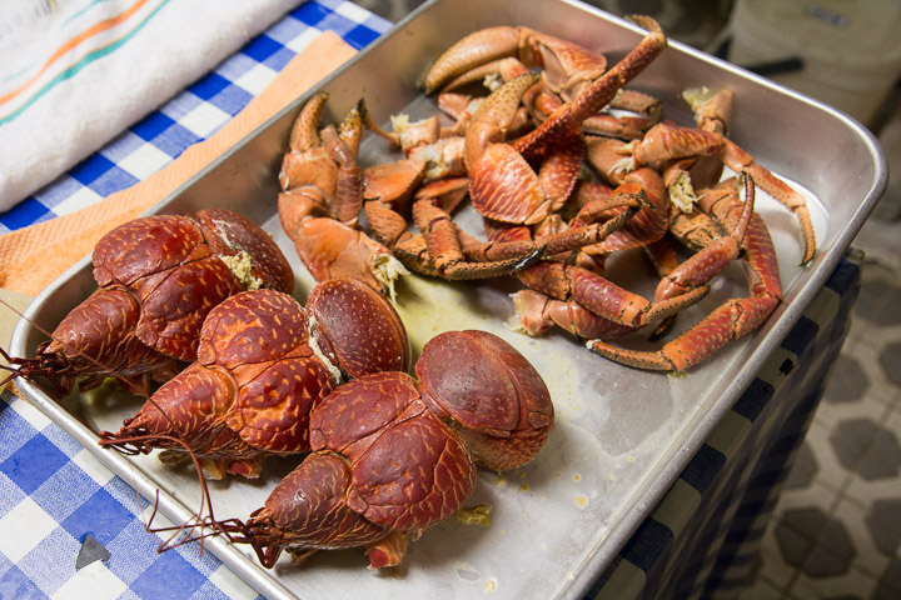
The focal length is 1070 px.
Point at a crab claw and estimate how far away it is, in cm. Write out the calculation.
Position in the image: (511, 51)
Opposite edges: (437, 60), (606, 61)
Size in pixels = √((606 − 437)² + (61 − 60)²) = 169 px
Physical size ≈ 12.5 cm
Distance = focal length × physical size ÷ size in pixels = 1070 × 12.5 ÷ 169 = 79.1 cm
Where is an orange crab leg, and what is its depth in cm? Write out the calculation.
Position in the image: (602, 294)
Opposite edges: (517, 274), (700, 299)
Size in pixels = √((700 − 517)² + (299 − 274)²) = 185 px
Physical size ≈ 11.2 cm
Distance = focal length × physical size ÷ size in pixels = 1070 × 11.2 ÷ 185 = 64.8 cm
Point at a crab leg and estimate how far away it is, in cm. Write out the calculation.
Position in the image: (721, 316)
Opposite edges: (656, 369), (771, 239)
Size in pixels = √((771 − 656)² + (369 − 239)²) = 174 px
Physical size ≈ 10.6 cm
Distance = focal length × physical size ÷ size in pixels = 1070 × 10.6 ÷ 174 = 65.2 cm
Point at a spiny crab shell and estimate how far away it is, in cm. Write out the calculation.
Position in the image: (406, 449)
Opposite edges: (255, 549), (531, 366)
Size in pixels = √((531 − 255)² + (549 − 366)²) = 331 px
Physical size ≈ 17.5 cm
Distance = focal length × physical size ÷ size in pixels = 1070 × 17.5 ÷ 331 = 56.6 cm
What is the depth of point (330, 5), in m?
0.892
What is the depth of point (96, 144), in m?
0.791
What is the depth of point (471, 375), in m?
0.581
